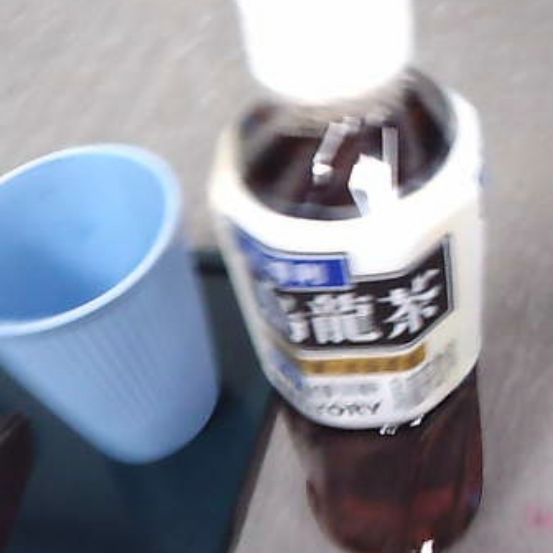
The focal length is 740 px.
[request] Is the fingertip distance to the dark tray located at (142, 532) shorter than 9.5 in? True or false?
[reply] true
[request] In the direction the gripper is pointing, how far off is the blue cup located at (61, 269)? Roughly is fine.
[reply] 7 in
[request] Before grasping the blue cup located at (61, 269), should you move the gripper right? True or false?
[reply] false
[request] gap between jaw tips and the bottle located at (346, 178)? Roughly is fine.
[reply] 2 in
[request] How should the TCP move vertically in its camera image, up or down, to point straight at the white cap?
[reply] up
